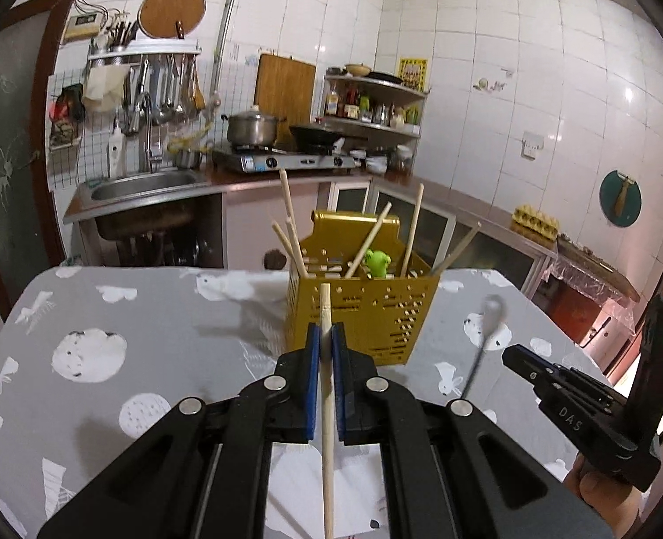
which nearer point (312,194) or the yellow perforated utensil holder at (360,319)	the yellow perforated utensil holder at (360,319)
